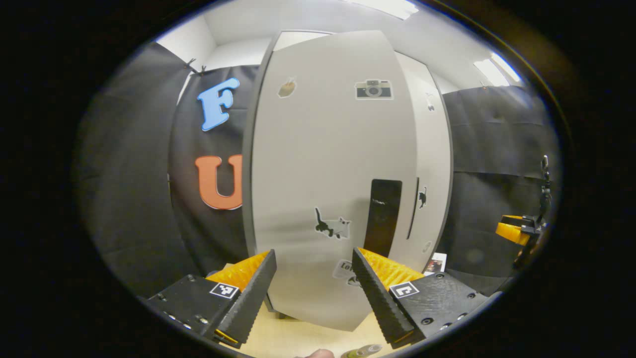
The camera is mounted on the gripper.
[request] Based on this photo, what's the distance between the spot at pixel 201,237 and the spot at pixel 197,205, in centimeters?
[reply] Estimated: 18.9 centimeters.
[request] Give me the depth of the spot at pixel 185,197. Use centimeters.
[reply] Close to 51.1 centimeters.
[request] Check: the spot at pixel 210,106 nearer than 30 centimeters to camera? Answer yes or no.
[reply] No
